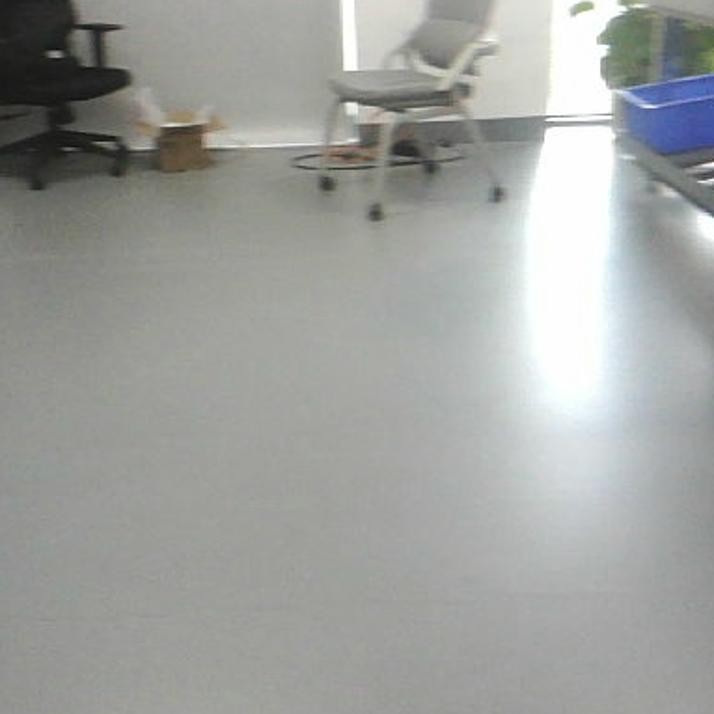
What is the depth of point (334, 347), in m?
2.282
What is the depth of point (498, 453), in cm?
185.1
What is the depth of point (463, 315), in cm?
245.8
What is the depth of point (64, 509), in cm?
167.5
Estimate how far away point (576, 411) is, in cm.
195.2
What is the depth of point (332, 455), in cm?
189.1
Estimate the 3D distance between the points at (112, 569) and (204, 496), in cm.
23.2
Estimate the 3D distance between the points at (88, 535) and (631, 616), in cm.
92.6
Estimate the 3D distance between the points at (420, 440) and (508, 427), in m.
0.197
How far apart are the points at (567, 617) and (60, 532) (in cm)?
87.8
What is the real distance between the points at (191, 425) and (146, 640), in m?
0.651
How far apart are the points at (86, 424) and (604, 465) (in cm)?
108.0
